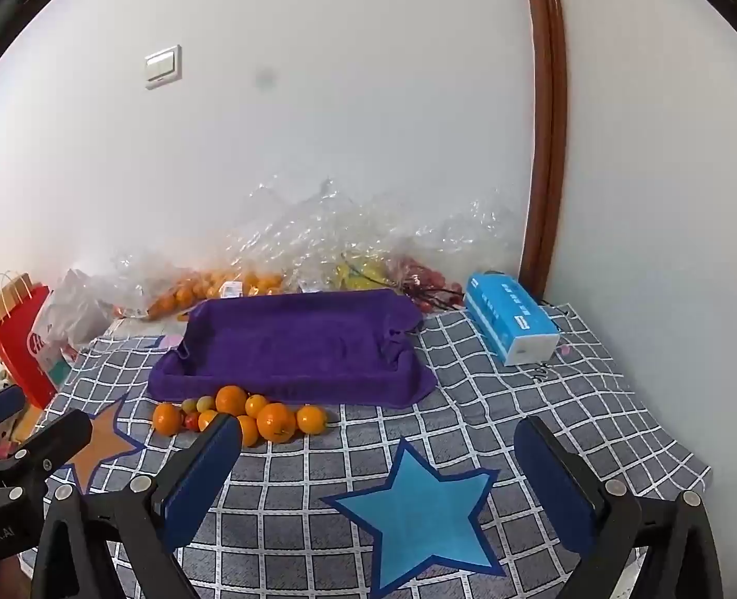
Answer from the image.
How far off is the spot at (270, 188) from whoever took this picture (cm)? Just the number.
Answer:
56.1
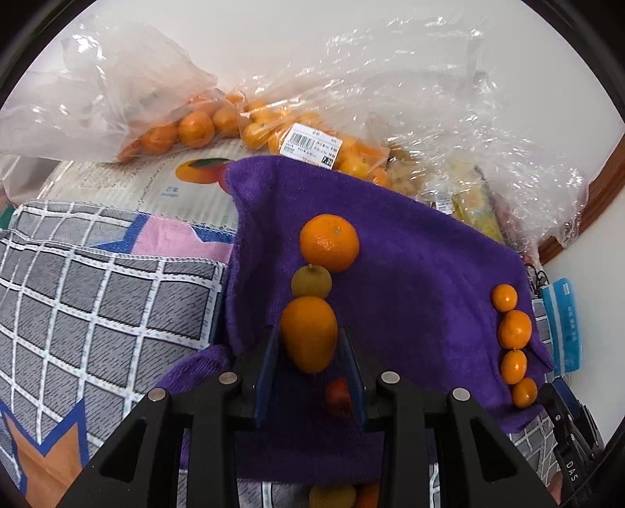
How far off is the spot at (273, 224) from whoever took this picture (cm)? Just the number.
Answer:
16.4
